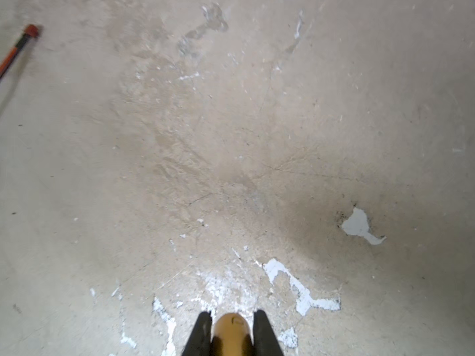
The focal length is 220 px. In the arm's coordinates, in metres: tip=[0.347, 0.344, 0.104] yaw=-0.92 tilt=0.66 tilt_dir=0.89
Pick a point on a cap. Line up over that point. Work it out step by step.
Cap: at (232, 342)
Where the gripper would land: (230, 324)
Gap right in the image: about 0.003 m
Gap up in the image: about 0.001 m
Image right, in the arm's axes = (cos(yaw), sin(yaw)) = (cos(-0.92), sin(-0.92)) = (0.606, -0.796)
Image up, in the arm's axes = (-sin(yaw), cos(yaw)) = (0.796, 0.606)
Move = gap right * image right + gap up * image up = 0.003 * (0.606, -0.796) + 0.001 * (0.796, 0.606) = (0.003, -0.002) m
New position = tip + move = (0.347, 0.344) + (0.003, -0.002) = (0.350, 0.342) m
Length of the move = sqrt(0.003^2 + (-0.002)^2) = 0.004 m
Lined up to begin with (within 0.02 m)? 0.004 < 0.02, so yes
